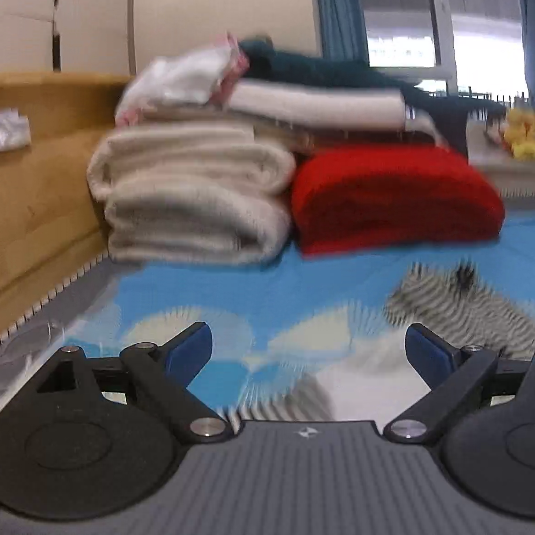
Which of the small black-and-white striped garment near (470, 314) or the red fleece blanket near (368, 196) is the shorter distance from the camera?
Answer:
The small black-and-white striped garment.
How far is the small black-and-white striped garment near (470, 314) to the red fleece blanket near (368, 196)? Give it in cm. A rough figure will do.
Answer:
36 centimetres.
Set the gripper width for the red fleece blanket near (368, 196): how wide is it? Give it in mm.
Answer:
242 millimetres.
